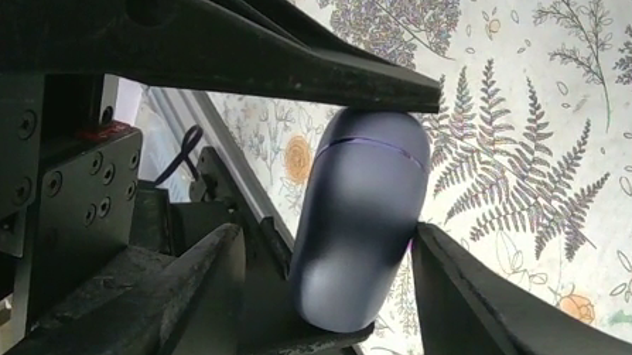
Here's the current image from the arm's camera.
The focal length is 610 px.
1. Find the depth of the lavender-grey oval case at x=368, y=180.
Approx. 13.4 cm.
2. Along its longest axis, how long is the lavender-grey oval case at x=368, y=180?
Approx. 5.6 cm.
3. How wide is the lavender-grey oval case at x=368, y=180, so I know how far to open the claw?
Approx. 2.5 cm.
